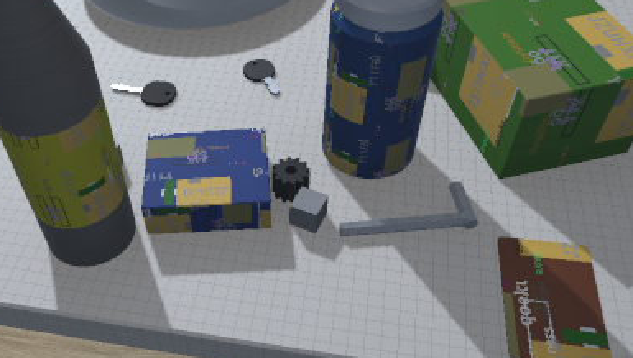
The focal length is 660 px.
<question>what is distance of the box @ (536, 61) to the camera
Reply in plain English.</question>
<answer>Along the camera's viewing axis, the box @ (536, 61) is 44.5 centimetres out.</answer>
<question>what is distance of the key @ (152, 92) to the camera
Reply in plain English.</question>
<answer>The key @ (152, 92) lies at roughly 51.8 centimetres from the camera.</answer>
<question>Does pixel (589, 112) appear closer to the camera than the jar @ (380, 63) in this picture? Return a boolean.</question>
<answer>False</answer>
